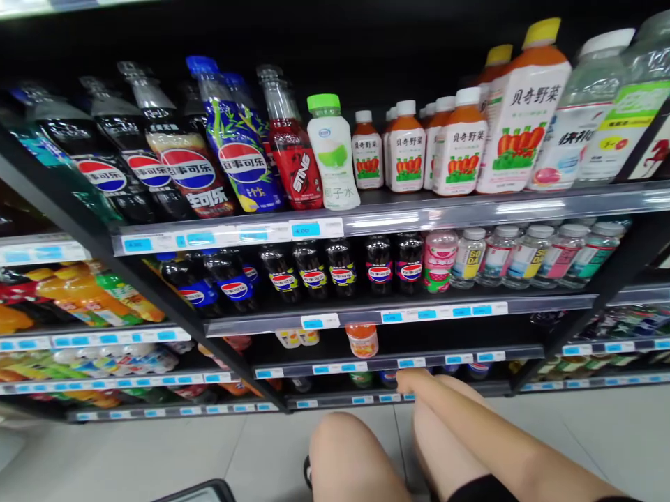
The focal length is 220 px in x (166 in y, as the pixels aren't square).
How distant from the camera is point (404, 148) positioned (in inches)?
14.11

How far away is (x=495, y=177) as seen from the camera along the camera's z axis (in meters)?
0.312

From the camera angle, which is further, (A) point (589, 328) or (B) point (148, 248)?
(A) point (589, 328)

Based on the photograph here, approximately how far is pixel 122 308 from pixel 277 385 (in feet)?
2.184

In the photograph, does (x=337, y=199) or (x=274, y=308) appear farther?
(x=274, y=308)

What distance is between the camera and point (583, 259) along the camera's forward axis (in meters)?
0.404

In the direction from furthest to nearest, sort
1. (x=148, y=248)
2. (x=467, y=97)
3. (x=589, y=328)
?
(x=589, y=328) → (x=148, y=248) → (x=467, y=97)

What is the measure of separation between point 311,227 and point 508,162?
0.313 m

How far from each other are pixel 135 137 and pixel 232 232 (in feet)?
0.635

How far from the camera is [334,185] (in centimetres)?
32.7

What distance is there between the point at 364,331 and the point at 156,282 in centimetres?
47.2

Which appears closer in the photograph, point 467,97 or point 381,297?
point 467,97

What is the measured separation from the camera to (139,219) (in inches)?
15.39

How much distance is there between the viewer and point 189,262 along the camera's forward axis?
48.7 cm

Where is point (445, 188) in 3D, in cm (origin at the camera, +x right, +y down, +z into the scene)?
(18.0, -13.5, 34.4)

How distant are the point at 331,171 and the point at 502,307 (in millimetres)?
510

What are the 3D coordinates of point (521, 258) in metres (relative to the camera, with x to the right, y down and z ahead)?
(0.392, 0.021, 0.428)

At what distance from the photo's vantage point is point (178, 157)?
12.17 inches

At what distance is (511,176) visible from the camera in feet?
1.007

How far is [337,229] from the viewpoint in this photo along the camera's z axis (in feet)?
1.087

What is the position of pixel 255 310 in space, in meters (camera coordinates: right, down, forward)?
(-0.186, 0.188, 0.556)

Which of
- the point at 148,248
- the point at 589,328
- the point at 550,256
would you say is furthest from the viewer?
the point at 589,328

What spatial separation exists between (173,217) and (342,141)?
12.11 inches
